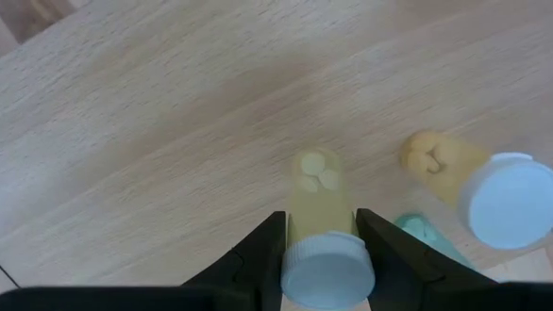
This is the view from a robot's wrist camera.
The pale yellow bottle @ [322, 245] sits 3.1 centimetres from the gripper's fingertips.
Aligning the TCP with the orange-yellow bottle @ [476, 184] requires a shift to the right.
